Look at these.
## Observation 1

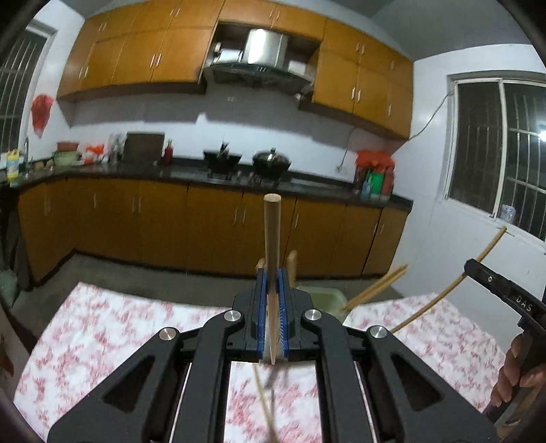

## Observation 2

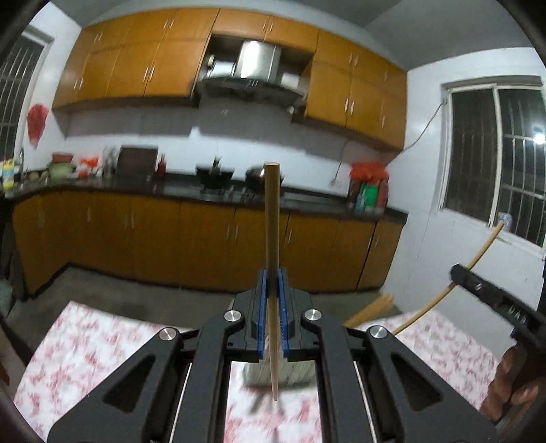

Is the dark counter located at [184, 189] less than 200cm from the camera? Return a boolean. True
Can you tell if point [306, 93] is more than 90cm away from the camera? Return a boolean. True
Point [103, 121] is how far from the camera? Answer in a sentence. It's 144.9cm away.
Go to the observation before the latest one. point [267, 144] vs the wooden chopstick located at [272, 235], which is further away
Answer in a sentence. That's point [267, 144].
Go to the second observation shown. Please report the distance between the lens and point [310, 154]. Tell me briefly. 199.5cm.
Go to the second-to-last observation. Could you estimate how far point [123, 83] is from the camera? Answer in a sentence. It's 111.0cm away.
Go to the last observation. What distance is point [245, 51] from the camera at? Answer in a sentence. I'd say 132.2cm.
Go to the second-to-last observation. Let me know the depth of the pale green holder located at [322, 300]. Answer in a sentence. It's about 34.9cm away.
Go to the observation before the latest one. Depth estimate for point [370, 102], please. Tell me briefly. Estimated at 154.6cm.
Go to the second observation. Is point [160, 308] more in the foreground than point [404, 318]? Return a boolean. False
